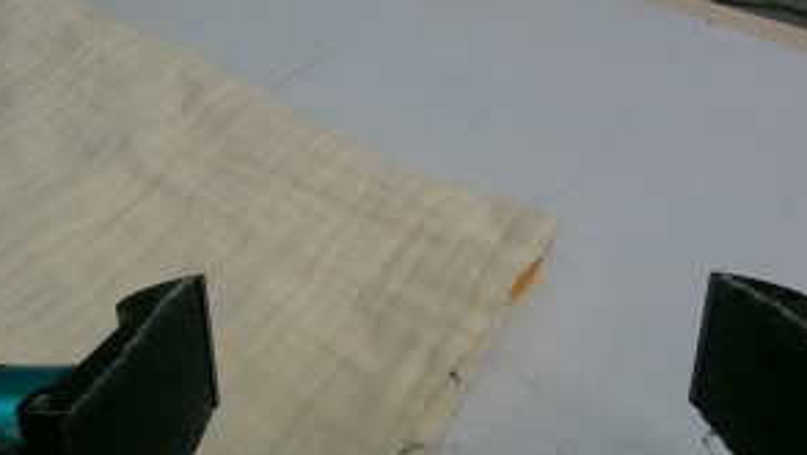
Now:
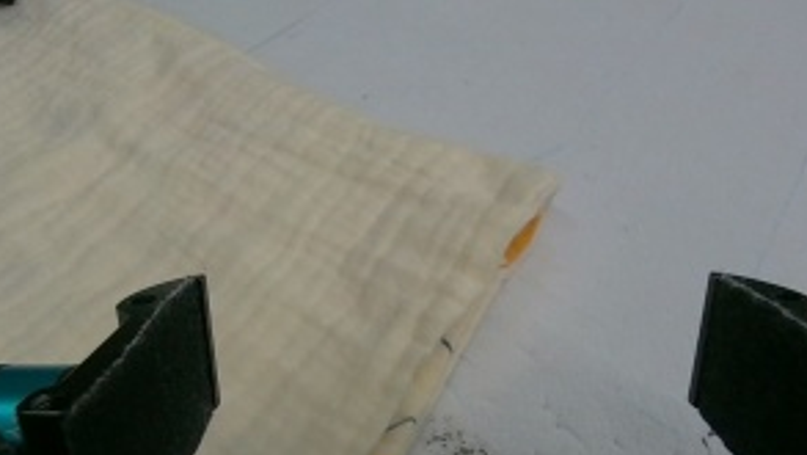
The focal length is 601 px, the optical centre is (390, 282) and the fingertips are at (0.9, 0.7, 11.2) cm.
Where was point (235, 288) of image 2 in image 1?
[255, 316]
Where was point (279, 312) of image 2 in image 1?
[297, 341]
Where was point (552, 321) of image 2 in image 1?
[553, 356]
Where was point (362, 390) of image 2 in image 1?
[375, 417]
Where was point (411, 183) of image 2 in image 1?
[423, 222]
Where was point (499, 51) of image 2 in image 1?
[505, 98]
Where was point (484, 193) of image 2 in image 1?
[491, 234]
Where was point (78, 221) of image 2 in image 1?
[105, 249]
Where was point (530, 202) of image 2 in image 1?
[534, 244]
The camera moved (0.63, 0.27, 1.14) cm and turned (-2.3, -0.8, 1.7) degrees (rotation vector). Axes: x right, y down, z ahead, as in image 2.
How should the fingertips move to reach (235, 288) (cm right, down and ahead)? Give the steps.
Same point in image 1: (255, 316)
Lens distortion: small
With the camera's turn undone = (255, 316) rotated by (2.3, 0.8, -1.7) degrees = (265, 296)
Parallax in x = 265 − 235 = 30 px
Pixels from centre = 265 − 390 = -125 px
Depth = (focal length × move right − pixels from centre × move ahead) / parallax = (601 × 0.63 − (-125) × 1.14) / 30 = (378.63 − (-142.5)) / 30 = 521.13 / 30 = 17.4 cm
Right of the camera = (x − centre x) × depth / focal length = (235 − 390) × 17.4 / 601 = -4.5 cm
Down from the camera = (y − centre y) × depth / focal length = (288 − 282) × 17.4 / 601 = 0.2 cm
Offset = (right, down, depth) − fingertips = (-4.5, 0.2, 17.4) − (0.9, 0.7, 11.2) = (-5.4, -0.5, 6.2) cm
Between the fingers? no
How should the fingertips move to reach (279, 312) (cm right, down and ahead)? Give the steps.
Same point in image 1: (297, 341)
Lens distortion: small
With the camera's turn undone = (297, 341) rotated by (2.3, 0.8, -1.7) degrees = (307, 319)
Parallax in x = 307 − 279 = 28 px
Pixels from centre = 307 − 390 = -83 px
Depth = (focal length × move right − pixels from centre × move ahead) / parallax = (601 × 0.63 − (-83) × 1.14) / 28 = (378.63 − (-94.62)) / 28 = 473.25 / 28 = 16.9 cm
Right of the camera = (x − centre x) × depth / focal length = (279 − 390) × 16.9 / 601 = -3.1 cm
Down from the camera = (y − centre y) × depth / focal length = (312 − 282) × 16.9 / 601 = 0.8 cm
Offset = (right, down, depth) − fingertips = (-3.1, 0.8, 16.9) − (0.9, 0.7, 11.2) = (-4.0, 0.1, 5.7) cm
Between the fingers? no
